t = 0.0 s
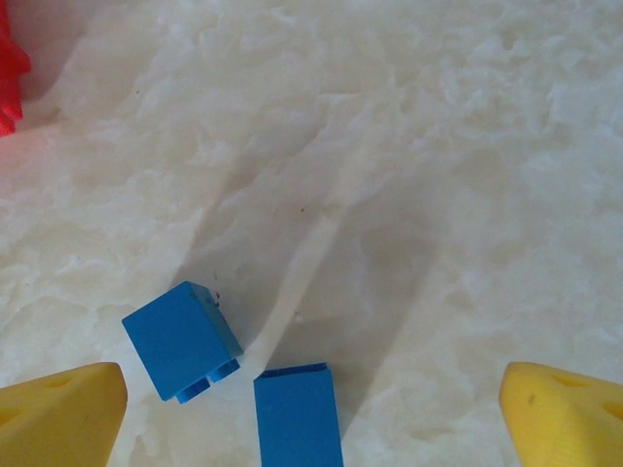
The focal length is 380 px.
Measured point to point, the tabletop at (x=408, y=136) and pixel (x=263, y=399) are 153 mm apart.
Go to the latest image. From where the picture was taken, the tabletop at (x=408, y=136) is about 212 mm away.
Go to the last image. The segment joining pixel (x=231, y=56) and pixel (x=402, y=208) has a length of 133 mm.
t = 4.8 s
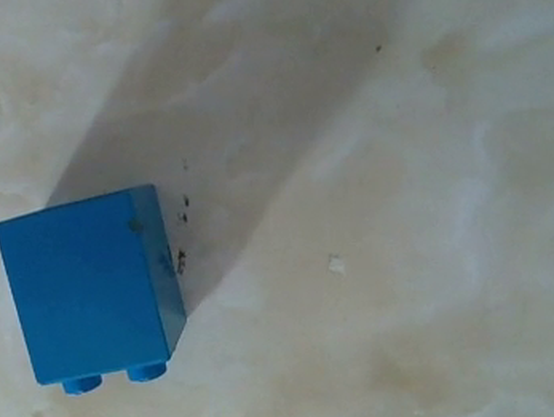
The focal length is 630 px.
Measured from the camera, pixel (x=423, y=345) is 169 mm away.
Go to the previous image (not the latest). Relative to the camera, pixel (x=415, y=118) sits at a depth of 214 mm.
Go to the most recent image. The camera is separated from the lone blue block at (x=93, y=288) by 134 mm.
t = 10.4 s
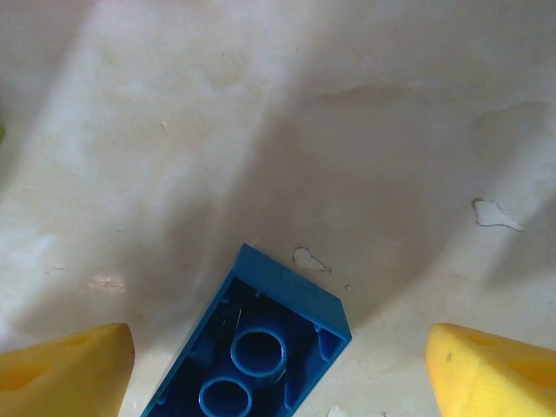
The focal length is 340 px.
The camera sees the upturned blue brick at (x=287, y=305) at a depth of 77 mm.
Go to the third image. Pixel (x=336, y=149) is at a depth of 91 mm.
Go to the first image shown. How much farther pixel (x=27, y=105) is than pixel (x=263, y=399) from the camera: 63 mm.
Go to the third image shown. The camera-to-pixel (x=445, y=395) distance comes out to 85 mm.
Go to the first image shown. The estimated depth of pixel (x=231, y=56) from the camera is 223 mm.
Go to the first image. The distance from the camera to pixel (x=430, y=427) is 178 mm.
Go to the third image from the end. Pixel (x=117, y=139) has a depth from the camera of 211 mm.
